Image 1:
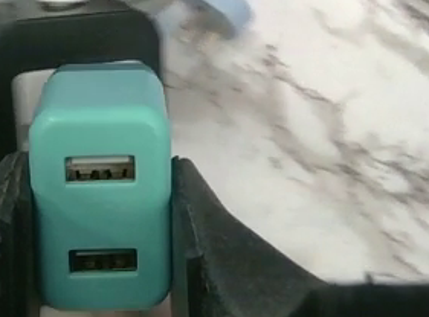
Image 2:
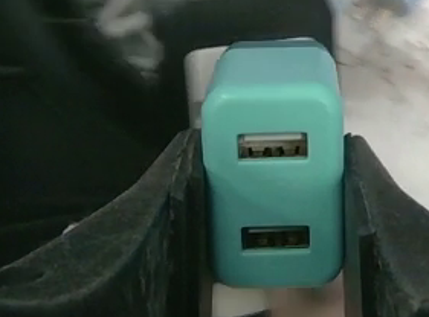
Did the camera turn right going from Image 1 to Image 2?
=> no
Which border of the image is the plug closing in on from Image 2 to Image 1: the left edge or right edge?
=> left edge
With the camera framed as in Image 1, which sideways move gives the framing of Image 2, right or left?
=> left
